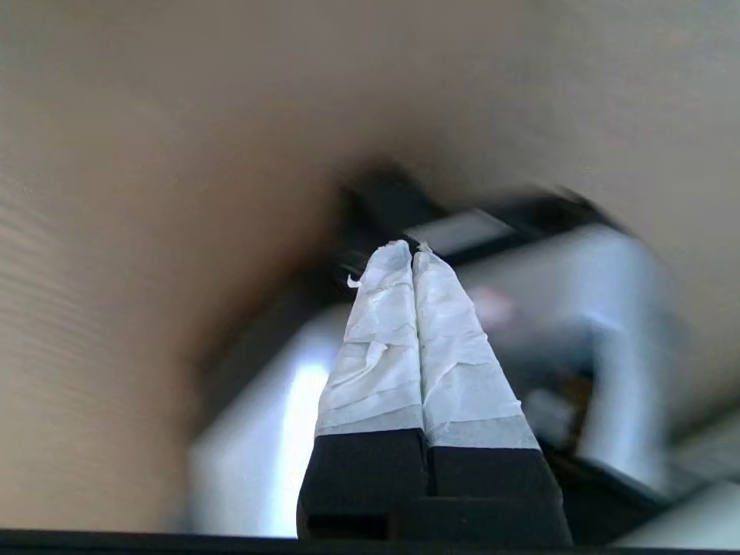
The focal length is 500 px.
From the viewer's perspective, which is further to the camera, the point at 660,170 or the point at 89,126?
the point at 660,170

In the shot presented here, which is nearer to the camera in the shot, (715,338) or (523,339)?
(523,339)

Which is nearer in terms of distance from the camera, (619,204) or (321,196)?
(321,196)

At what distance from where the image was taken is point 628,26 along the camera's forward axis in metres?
0.632

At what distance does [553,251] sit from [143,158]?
14.33 inches

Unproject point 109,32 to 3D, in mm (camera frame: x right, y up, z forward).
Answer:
(-211, 198, 399)

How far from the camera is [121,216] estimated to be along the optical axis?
1.535ft

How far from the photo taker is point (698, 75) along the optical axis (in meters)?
0.720

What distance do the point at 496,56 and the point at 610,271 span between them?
295 mm

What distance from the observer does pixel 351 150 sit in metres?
0.543

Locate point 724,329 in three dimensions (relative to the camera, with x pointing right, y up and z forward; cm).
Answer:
(72.0, -10.6, 101.7)

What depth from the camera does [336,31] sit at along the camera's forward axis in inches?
18.81

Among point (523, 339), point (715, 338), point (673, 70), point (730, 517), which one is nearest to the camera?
point (730, 517)

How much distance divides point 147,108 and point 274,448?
311 mm

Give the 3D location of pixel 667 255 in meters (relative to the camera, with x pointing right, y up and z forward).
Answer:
(0.532, 0.039, 0.896)

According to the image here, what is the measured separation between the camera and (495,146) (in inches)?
24.62

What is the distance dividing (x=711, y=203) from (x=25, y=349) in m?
1.038

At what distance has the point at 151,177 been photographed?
1.524 ft

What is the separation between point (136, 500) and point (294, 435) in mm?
415

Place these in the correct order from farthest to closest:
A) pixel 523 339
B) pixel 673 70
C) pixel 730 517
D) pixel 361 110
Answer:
pixel 673 70, pixel 361 110, pixel 523 339, pixel 730 517

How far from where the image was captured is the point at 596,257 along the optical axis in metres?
0.397

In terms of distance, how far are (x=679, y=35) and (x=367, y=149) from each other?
47.2cm

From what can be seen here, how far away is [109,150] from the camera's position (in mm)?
438
